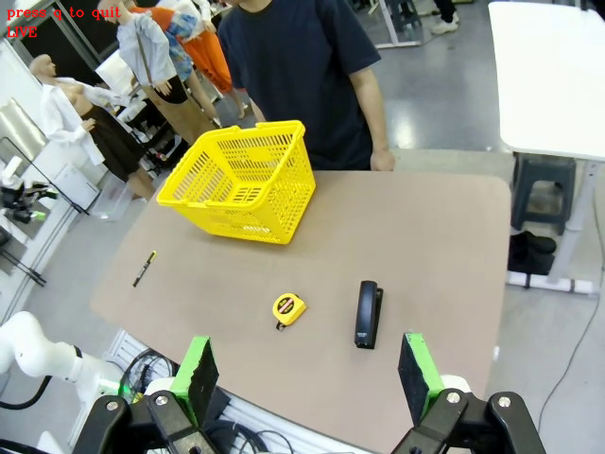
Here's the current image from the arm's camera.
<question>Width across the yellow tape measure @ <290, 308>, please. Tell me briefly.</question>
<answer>In reality, the yellow tape measure @ <290, 308> is 6.2 centimeters wide.</answer>
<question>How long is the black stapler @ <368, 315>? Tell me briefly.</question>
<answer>Physically, the black stapler @ <368, 315> is about 12.0 centimeters in length.</answer>
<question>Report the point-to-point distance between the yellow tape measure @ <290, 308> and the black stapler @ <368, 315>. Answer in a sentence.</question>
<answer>A straight line from the yellow tape measure @ <290, 308> to the black stapler @ <368, 315> would be 17.2 centimeters long.</answer>
